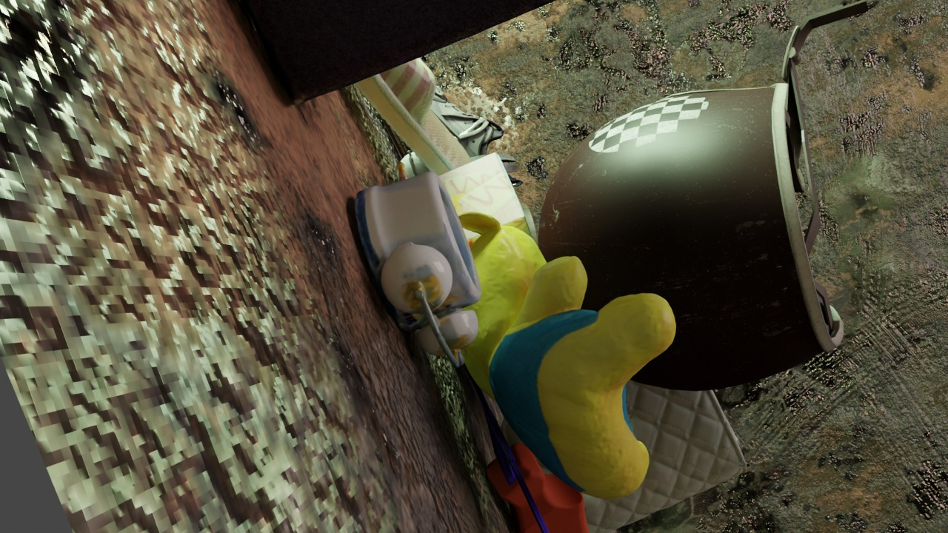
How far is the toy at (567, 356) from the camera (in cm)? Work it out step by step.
Opposite edges: (461, 215), (628, 495)
Actual size ≈ 21.5 cm
Apparent size = √((628 - 461)² + (495 - 215)²) = 326 px
Focal length ≈ 680 px
Depth = focal length · actual size / apparent size = 680 · 21.5 / 326 = 44.8 cm
